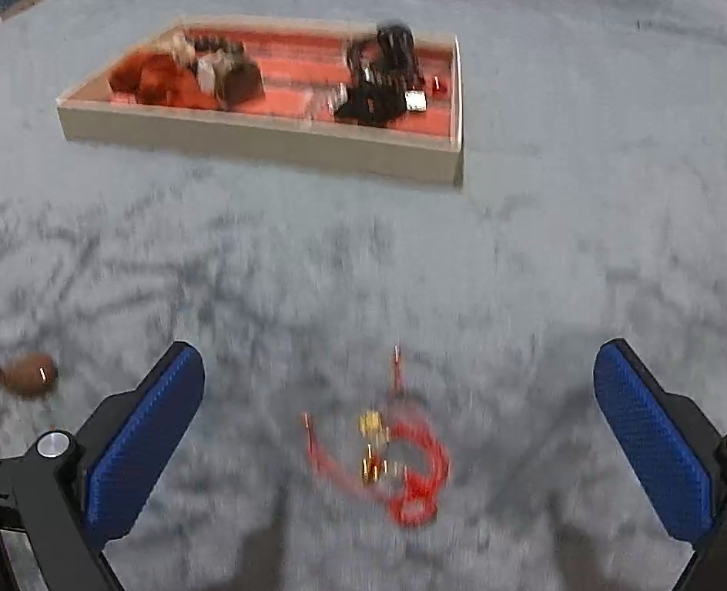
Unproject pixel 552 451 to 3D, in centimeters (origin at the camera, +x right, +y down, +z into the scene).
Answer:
(8.3, 7.3, 19.6)

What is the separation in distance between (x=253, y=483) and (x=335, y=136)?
0.21 m

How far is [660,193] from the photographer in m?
0.32

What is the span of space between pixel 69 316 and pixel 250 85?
0.831 ft

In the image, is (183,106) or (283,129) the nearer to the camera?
(283,129)

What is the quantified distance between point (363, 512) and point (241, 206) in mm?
192

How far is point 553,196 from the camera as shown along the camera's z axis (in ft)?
1.04

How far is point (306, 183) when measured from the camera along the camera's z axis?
0.31 meters

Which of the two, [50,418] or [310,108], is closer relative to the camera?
[50,418]

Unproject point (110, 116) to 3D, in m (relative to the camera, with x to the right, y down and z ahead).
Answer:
(-0.198, -0.128, 0.312)

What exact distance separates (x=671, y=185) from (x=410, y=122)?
22.9cm

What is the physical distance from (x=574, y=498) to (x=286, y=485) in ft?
0.40

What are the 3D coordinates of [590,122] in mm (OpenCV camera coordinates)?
(219, -161, 400)

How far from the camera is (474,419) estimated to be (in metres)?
0.21

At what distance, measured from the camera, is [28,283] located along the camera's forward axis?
233 mm

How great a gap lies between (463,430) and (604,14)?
2.915 ft

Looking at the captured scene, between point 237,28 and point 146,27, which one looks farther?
point 146,27

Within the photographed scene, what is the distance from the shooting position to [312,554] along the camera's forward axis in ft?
0.54

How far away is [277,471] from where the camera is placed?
187mm

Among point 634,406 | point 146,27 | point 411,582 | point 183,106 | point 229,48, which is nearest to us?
point 634,406

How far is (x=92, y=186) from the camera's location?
0.29 m

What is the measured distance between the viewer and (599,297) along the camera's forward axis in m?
0.25

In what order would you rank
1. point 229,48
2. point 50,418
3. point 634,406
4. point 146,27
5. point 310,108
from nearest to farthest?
point 634,406, point 50,418, point 310,108, point 229,48, point 146,27
